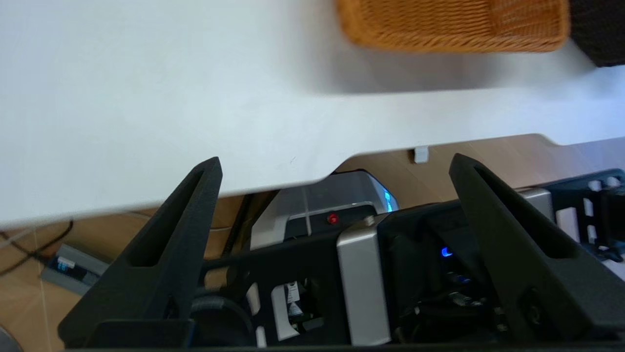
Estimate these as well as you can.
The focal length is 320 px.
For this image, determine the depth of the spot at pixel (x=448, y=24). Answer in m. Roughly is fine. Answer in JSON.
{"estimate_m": 0.42}
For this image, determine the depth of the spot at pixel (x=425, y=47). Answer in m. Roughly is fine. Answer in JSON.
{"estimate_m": 0.33}
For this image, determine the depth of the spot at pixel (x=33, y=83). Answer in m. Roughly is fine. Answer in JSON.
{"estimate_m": 0.27}
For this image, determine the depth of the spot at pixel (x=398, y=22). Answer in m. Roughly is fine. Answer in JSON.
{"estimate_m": 0.39}
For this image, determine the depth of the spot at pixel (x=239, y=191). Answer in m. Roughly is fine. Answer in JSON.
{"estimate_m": 0.33}
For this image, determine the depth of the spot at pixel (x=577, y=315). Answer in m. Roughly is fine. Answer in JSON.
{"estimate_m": 0.06}
